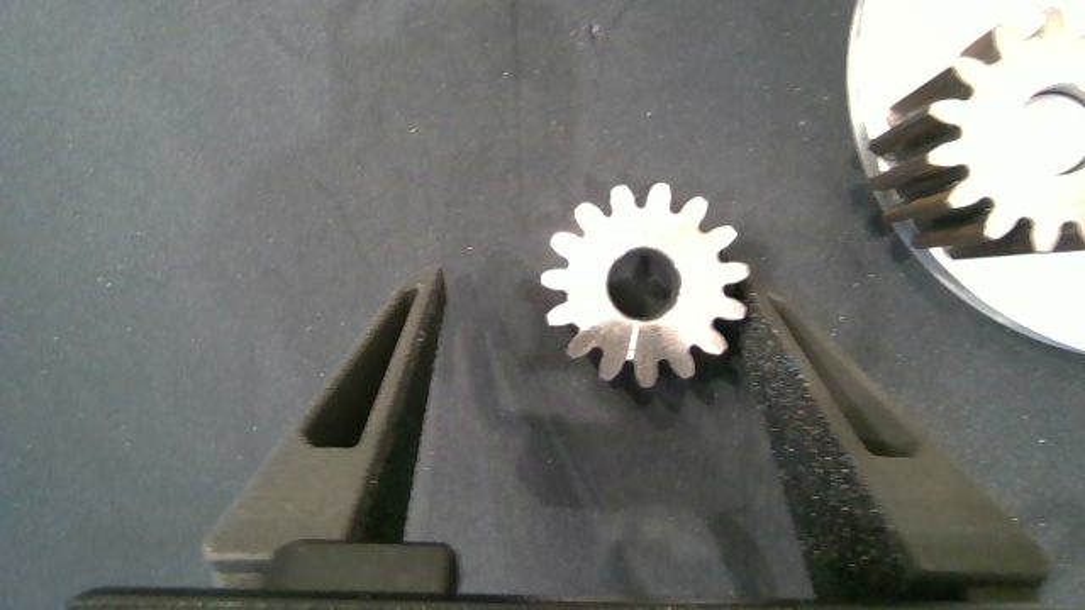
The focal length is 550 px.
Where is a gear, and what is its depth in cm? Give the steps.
Position in the image: (650, 234)
Opposite edges: (622, 185), (664, 360)
Size in the image = √((664 − 622)² + (360 − 185)²) = 180 px
Physical size ≈ 3.8 cm
Distance = focal length × physical size / size in the image = 550 × 3.8 / 180 = 11.6 cm
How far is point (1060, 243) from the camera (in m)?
0.10
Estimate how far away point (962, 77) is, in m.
0.10
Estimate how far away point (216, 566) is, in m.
0.06
